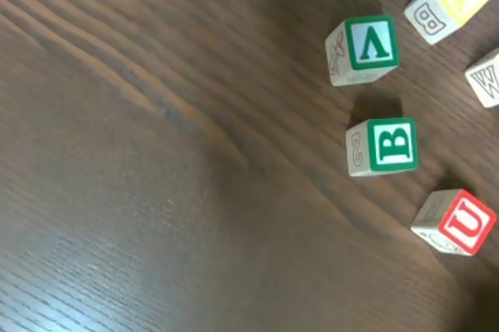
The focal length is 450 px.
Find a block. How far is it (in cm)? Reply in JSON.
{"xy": [454, 222], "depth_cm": 26.2}
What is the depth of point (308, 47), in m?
0.279
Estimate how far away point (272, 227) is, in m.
0.277
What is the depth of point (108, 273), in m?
0.262
